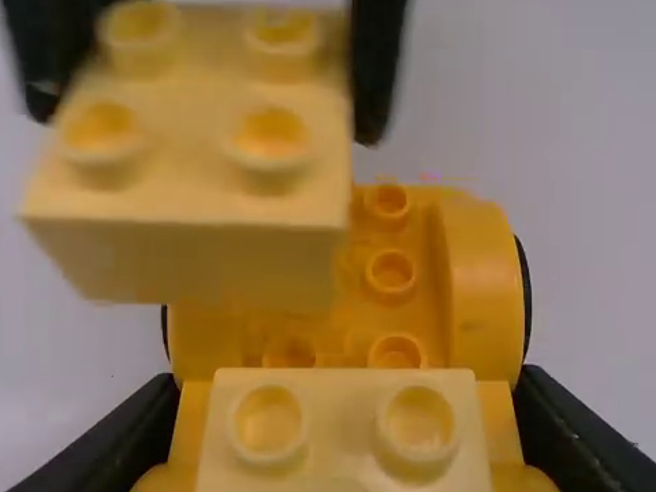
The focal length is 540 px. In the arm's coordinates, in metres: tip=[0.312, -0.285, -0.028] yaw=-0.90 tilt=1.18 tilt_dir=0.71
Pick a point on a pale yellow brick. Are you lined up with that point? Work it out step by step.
Pale yellow brick: at (345, 440)
Where the gripper would land if it went straight down: (346, 401)
Error right in the picture ≈ 0.003 m
Error up in the picture ≈ -0.016 m
Picture right, in the arm's axes = (cos(yaw), sin(yaw)) = (cos(-0.90), sin(-0.90)) = (0.622, -0.783)
Picture up, in the arm's axes = (-sin(yaw), cos(yaw)) = (0.783, 0.622)
Move = error right · picture right + error up · picture up = 0.003 · (0.622, -0.783) + (-0.016) · (0.783, 0.622) = (-0.011, -0.012) m
Goal = tip + move = (0.312, -0.285) + (-0.011, -0.012) = (0.301, -0.297) m
Distance to move = √((-0.011)² + (-0.012)²) = 0.016 m
Lined up (within 0.02 m)? 0.016 < 0.02, so yes
